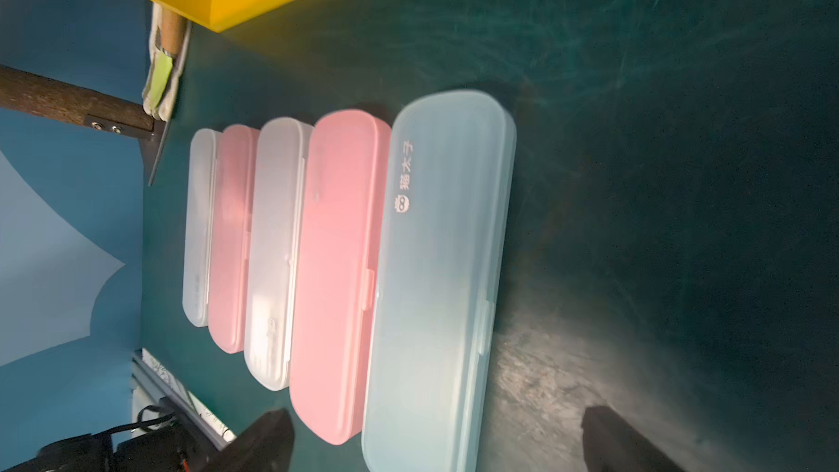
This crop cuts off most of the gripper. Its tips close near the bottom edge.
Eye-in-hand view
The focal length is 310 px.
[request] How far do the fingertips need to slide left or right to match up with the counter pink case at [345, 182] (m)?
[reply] Left by 0.06 meters.
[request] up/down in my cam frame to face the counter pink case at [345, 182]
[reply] Up.
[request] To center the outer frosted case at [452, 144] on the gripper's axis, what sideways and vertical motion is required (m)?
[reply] Right by 0.01 meters, then up by 0.06 meters.
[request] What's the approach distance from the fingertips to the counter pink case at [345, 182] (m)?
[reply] Around 0.14 meters.
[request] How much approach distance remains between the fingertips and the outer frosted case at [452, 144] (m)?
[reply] Around 0.10 meters.
